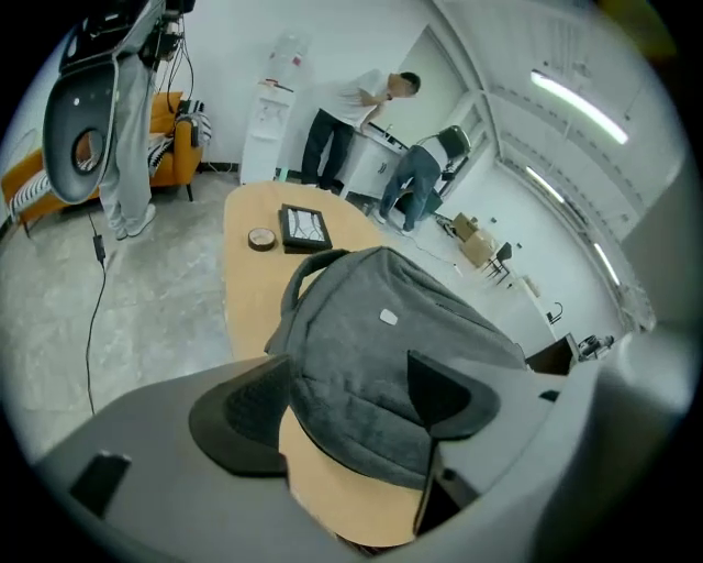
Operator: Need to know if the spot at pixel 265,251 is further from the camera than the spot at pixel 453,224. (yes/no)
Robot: no
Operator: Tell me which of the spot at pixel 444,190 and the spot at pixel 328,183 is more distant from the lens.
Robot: spot at pixel 444,190
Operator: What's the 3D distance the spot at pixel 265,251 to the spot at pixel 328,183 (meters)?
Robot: 1.54
